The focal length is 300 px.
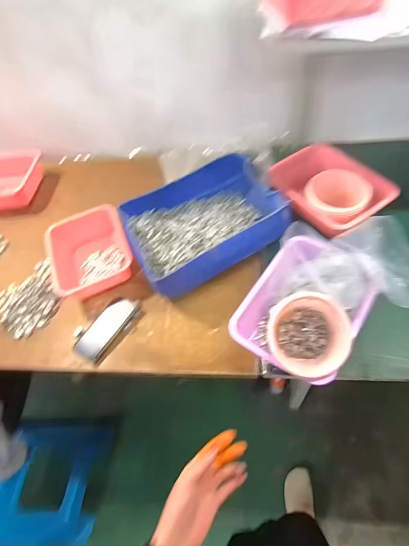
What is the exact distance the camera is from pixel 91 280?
85.2 centimetres

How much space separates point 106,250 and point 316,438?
1.152m

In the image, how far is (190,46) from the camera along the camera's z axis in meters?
0.857

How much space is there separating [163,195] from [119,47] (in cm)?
42.3

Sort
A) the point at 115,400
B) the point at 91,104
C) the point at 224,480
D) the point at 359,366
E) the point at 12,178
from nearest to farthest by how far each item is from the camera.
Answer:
the point at 224,480 < the point at 359,366 < the point at 91,104 < the point at 12,178 < the point at 115,400

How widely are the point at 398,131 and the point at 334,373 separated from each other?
1194mm

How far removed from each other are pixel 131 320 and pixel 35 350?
0.231 meters

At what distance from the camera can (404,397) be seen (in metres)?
1.152

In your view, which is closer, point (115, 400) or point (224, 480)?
point (224, 480)

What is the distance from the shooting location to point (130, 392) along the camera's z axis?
1414 millimetres

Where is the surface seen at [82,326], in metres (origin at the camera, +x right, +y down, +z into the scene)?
(-0.291, 0.134, 0.772)

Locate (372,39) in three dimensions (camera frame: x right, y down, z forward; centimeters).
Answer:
(27.7, -37.9, 47.4)

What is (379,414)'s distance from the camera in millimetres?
1188

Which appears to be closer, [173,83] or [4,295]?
[4,295]

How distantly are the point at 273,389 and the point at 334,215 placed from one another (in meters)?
0.911

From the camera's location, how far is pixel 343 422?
123.4 cm

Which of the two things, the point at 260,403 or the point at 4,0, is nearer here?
the point at 4,0

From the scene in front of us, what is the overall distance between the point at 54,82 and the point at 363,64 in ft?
3.715

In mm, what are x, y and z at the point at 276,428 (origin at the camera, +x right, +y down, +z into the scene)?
(332, 704, 1310)

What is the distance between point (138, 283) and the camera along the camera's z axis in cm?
82.0

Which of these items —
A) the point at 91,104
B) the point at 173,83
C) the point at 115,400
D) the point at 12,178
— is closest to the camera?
the point at 173,83

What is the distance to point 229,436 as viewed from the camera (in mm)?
458

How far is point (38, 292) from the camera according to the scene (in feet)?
2.789
